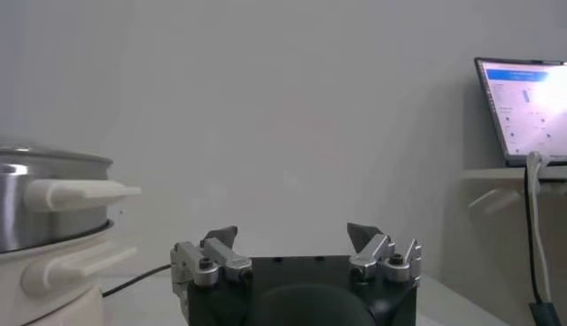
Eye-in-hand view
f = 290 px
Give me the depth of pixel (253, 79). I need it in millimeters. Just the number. 634
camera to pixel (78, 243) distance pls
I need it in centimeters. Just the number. 26
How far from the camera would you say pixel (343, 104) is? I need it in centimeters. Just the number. 67
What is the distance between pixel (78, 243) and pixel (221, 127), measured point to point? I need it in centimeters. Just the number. 39
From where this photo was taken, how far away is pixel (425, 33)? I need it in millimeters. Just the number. 706
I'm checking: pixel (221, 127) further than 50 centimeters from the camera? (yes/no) yes
